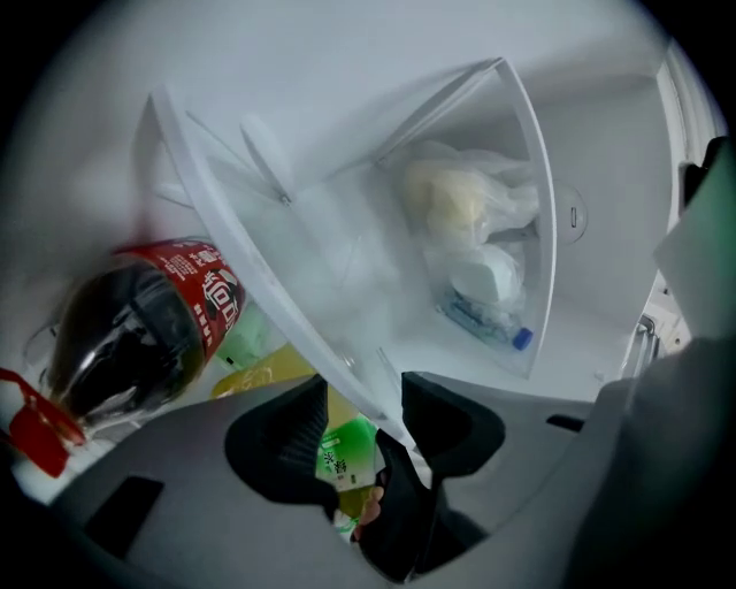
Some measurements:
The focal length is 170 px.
Tell me how far into the scene the shelf seen at (292, 288) sits, measured from the camera. (Unit: centimeters) Digits only.
31.9
How much farther into the scene does the point at (383, 315) lie than the point at (414, 180)? (Unit: centimeters) Digits only.
15.8
What distance separates the point at (311, 250) from the camera? (Unit: centimeters) Digits only.
31.0
